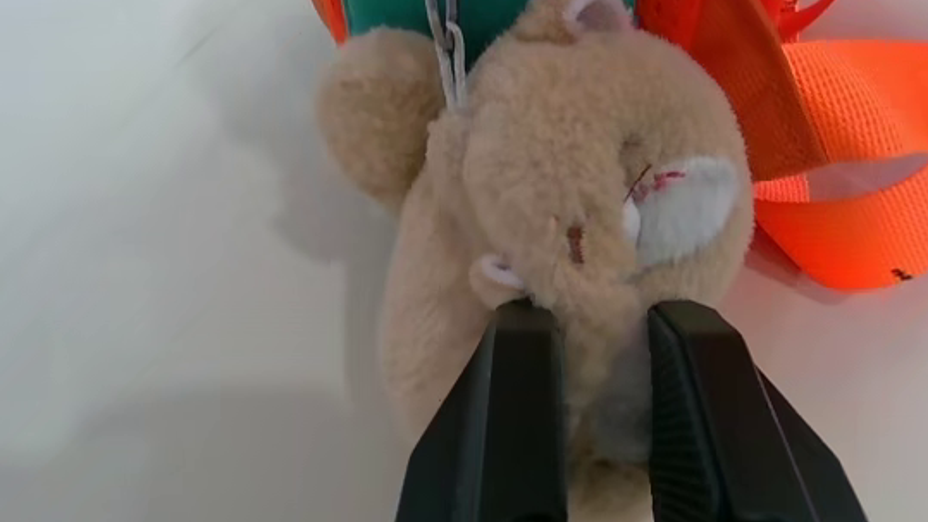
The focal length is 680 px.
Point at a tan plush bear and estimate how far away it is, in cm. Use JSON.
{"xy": [560, 202], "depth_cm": 8.7}
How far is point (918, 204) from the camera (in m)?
0.139
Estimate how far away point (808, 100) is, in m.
0.131
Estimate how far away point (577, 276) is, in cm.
8.7
